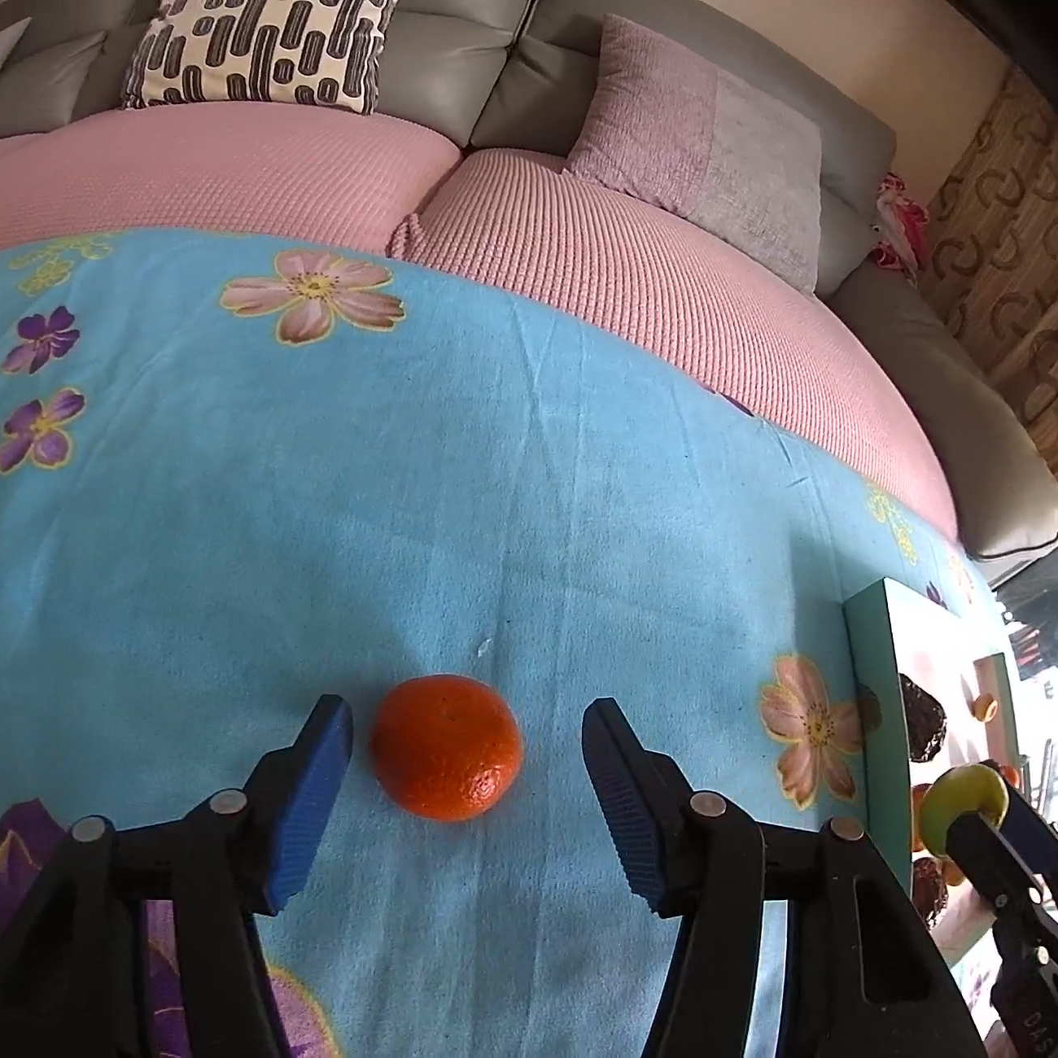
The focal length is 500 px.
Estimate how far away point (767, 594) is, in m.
0.206
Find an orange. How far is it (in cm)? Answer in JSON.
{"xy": [447, 740], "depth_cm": 11.5}
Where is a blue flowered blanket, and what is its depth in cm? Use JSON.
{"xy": [144, 494], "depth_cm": 14.0}
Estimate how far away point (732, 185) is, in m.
0.427
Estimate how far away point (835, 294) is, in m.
0.637
